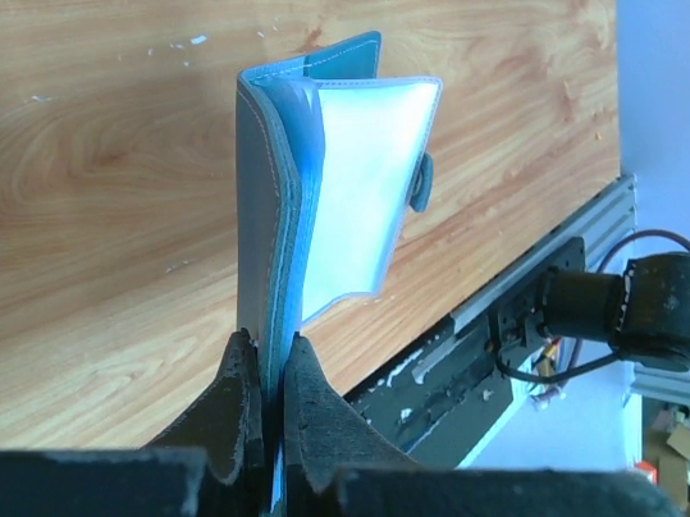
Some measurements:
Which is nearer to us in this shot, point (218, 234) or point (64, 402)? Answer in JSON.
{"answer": "point (64, 402)"}
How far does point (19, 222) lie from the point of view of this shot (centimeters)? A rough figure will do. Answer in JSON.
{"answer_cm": 19}
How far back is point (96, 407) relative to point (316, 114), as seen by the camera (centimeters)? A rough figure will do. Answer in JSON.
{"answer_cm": 7}
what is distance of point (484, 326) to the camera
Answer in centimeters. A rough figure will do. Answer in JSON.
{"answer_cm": 48}
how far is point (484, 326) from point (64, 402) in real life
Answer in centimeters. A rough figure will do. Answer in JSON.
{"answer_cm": 35}
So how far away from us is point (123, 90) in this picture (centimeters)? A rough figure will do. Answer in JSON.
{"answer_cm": 22}
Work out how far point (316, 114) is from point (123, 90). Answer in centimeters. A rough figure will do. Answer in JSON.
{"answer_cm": 12}
